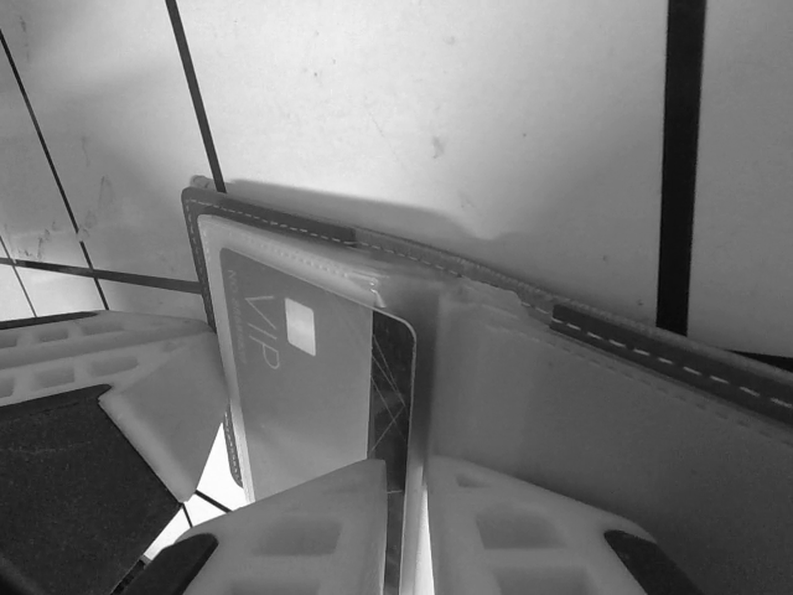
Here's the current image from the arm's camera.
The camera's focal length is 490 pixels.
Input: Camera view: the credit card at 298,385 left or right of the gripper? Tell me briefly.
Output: Left, judging by the image.
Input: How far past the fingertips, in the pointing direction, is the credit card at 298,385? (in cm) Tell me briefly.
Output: Around 3 cm to go.
